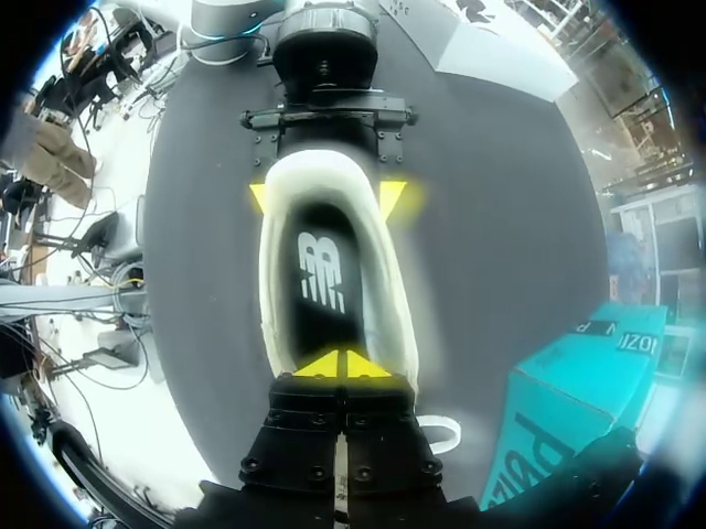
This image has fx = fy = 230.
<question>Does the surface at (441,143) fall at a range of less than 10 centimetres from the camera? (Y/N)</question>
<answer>N.</answer>
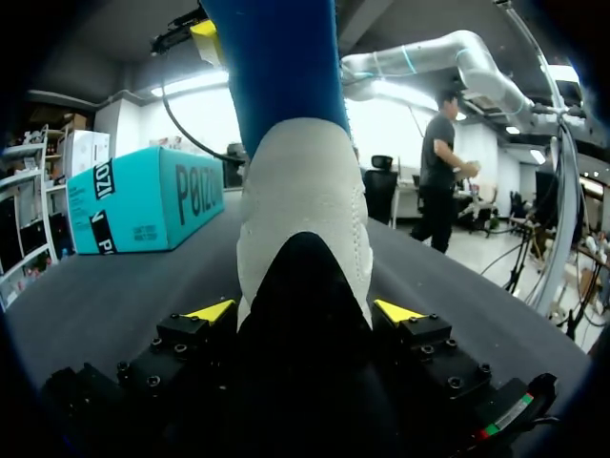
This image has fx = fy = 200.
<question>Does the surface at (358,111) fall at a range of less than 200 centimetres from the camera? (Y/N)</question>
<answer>N.</answer>
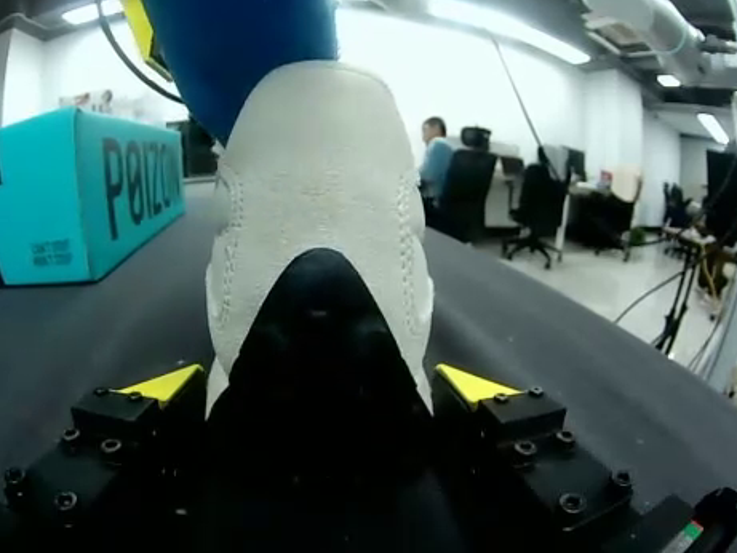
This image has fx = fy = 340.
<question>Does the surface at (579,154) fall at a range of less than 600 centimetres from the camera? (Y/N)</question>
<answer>Y.</answer>
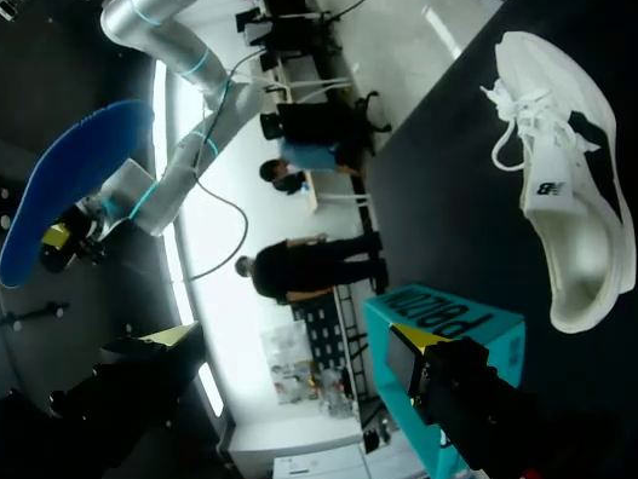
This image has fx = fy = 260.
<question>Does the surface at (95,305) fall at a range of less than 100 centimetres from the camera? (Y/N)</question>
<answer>N.</answer>
